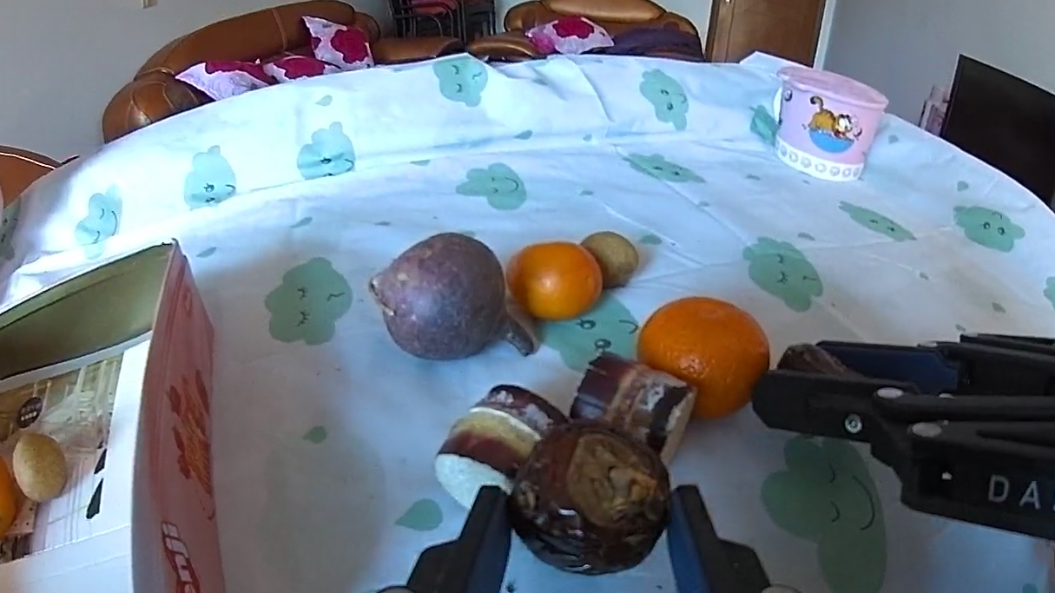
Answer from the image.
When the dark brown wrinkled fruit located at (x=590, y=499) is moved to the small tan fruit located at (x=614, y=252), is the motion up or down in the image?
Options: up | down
up
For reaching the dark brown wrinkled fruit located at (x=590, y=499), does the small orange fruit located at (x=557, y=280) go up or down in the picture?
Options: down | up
down
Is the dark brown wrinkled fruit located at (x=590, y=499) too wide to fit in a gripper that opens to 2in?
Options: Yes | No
No
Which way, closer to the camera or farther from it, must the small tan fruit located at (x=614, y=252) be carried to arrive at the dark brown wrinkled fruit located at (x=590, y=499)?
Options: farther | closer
closer
